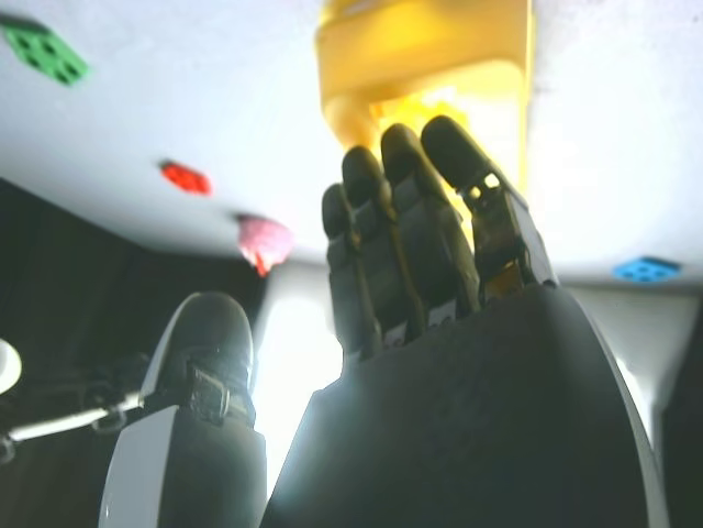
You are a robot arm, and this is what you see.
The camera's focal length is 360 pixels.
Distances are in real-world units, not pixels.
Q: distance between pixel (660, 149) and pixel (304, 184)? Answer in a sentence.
The real-world distance between pixel (660, 149) and pixel (304, 184) is approximately 294 mm.

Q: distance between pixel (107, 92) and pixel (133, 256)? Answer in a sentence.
The real-world distance between pixel (107, 92) and pixel (133, 256) is approximately 569 mm.

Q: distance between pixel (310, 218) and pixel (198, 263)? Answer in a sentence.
The real-world distance between pixel (310, 218) and pixel (198, 263) is approximately 398 mm.

